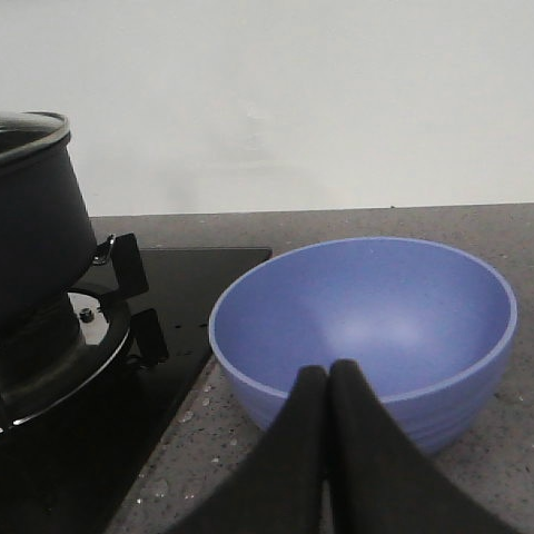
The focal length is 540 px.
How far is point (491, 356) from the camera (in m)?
0.22
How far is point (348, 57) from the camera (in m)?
0.52
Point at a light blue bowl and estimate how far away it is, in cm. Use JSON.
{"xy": [422, 312], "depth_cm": 33.0}
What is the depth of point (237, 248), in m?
0.50
